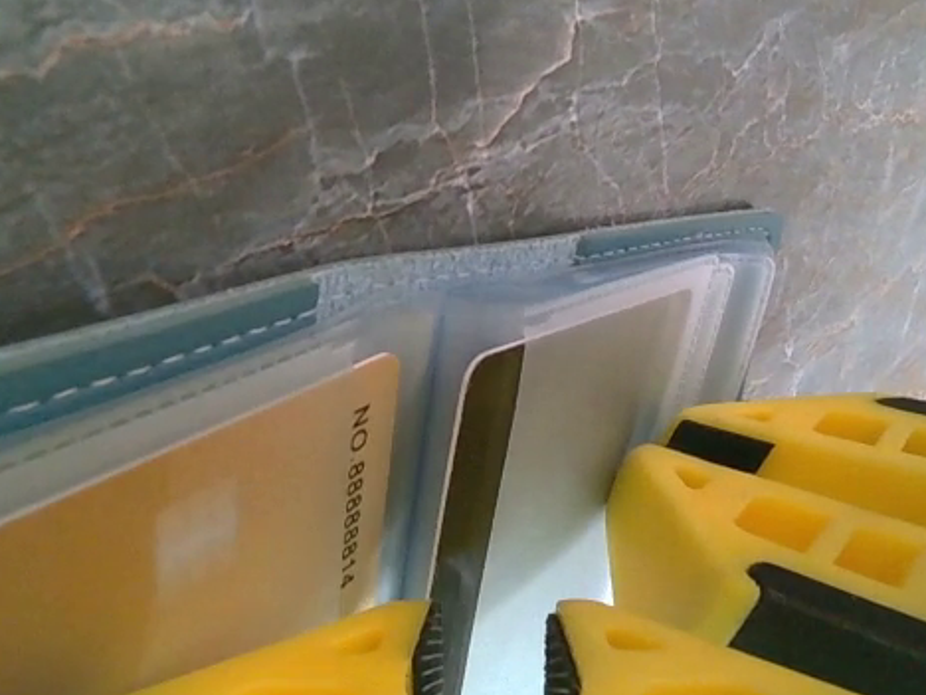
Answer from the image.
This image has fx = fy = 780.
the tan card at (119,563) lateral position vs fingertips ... left 3.2 cm
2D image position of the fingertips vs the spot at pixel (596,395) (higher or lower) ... lower
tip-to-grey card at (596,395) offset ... right 1.5 cm / up 1.6 cm / forward 3.0 cm
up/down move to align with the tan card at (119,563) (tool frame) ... up 2.7 cm
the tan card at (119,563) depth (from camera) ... 6.6 cm
